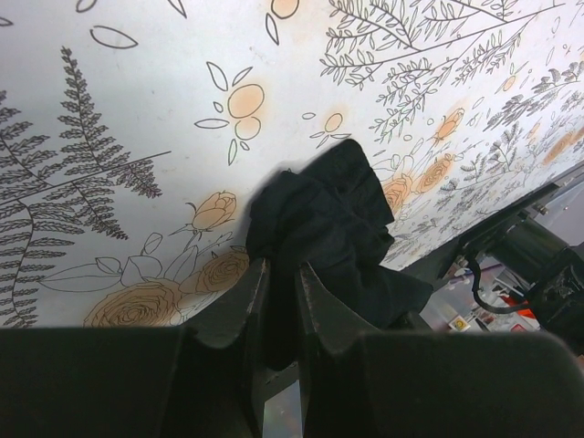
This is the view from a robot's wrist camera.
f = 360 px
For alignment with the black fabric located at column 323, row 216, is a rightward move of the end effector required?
Yes.
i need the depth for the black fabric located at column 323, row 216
0.145 m.
